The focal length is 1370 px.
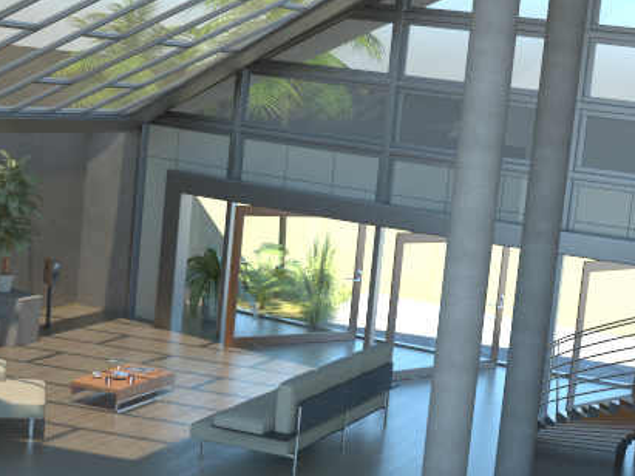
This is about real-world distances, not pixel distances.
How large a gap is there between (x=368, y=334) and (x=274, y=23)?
4278 millimetres

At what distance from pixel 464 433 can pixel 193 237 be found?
455 inches

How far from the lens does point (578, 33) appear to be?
12999 millimetres

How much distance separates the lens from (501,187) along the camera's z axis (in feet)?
57.4

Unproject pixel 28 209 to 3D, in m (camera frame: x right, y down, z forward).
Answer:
(-3.65, -0.36, 18.20)

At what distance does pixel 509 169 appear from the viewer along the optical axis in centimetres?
1739

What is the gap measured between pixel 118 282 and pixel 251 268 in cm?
266

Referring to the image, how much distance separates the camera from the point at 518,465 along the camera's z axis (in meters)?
13.5

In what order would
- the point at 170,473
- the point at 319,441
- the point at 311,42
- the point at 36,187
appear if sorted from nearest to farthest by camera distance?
the point at 170,473 < the point at 319,441 < the point at 311,42 < the point at 36,187

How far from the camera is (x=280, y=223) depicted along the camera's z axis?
764 inches

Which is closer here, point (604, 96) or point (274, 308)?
point (604, 96)

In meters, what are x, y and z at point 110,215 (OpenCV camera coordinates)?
(-3.04, -0.33, 20.97)

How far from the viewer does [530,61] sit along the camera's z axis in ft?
56.5

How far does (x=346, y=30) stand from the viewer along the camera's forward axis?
18461 millimetres

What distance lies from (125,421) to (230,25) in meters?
4.98

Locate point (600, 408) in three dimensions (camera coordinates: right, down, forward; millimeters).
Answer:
(2619, 1590, 12513)

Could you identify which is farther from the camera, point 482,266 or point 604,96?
point 604,96

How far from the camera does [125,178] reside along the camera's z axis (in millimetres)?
20749

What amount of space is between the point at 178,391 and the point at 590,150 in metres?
5.85

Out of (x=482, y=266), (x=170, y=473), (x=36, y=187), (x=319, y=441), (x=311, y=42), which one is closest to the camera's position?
(x=482, y=266)

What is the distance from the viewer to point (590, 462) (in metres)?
14.8

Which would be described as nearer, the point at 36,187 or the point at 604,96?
the point at 604,96

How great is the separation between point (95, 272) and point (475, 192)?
11.2m
